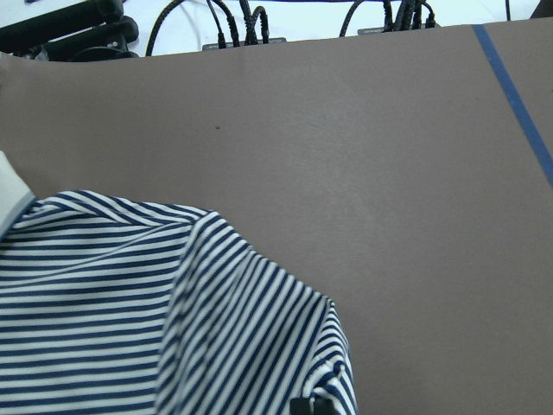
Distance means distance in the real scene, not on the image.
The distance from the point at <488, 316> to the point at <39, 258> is 272 mm.
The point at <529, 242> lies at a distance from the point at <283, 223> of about 155 mm.
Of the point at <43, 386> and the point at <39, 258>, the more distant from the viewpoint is the point at <39, 258>.
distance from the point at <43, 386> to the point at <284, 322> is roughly 135 mm
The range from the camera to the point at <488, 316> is 228 mm.
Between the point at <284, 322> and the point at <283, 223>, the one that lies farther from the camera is the point at <283, 223>.
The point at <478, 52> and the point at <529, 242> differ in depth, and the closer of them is the point at <529, 242>.
